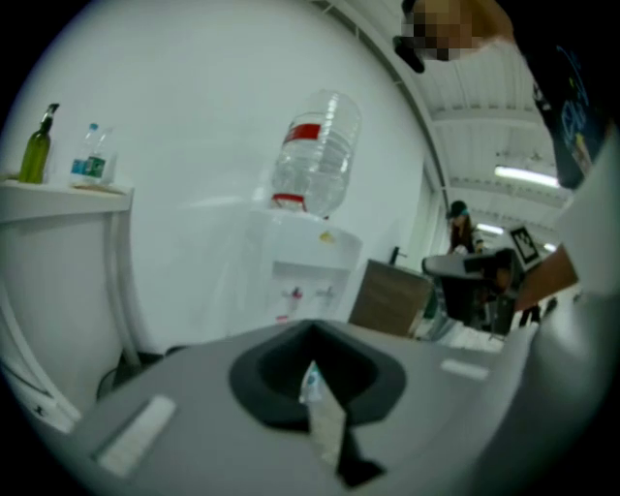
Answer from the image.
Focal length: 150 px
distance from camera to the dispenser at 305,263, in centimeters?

33.7 centimeters.

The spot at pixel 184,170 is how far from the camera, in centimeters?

38.0 centimeters.

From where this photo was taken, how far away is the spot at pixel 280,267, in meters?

0.338 meters.

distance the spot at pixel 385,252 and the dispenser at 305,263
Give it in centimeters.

117.2 centimeters.

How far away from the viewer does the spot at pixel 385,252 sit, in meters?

1.276 meters.

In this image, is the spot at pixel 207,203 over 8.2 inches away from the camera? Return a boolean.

True

